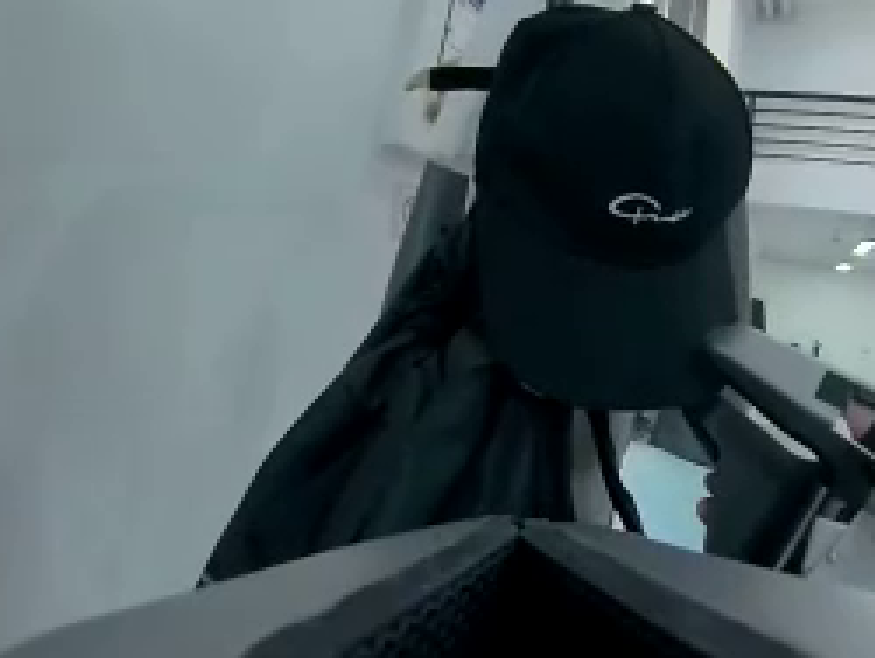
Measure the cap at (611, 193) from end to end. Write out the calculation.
True size ≈ 22.7 cm
Endpoints: (601, 408), (621, 13)
Apparent size = √((621 - 601)² + (408 - 13)²) = 396 px
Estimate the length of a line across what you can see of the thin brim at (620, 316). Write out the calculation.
True size ≈ 14.0 cm
Endpoints: (481, 300), (718, 328)
Apparent size = √((718 - 481)² + (328 - 300)²) = 239 px
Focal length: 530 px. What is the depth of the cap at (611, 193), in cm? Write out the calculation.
Distance = focal length × true size / apparent size = 530 × 22.7 / 396 = 30.4 cm
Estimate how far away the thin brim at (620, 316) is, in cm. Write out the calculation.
Distance = focal length × true size / apparent size = 530 × 14.0 / 239 = 31.0 cm
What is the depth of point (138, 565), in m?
0.643
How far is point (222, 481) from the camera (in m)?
0.778
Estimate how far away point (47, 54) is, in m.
0.479
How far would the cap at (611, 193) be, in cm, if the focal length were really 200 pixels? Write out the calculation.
Distance = focal length × true size / apparent size = 200 × 22.7 / 396 = 11.5 cm
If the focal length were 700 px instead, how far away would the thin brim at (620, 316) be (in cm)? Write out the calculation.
Distance = focal length × true size / apparent size = 700 × 14.0 / 239 = 41.0 cm
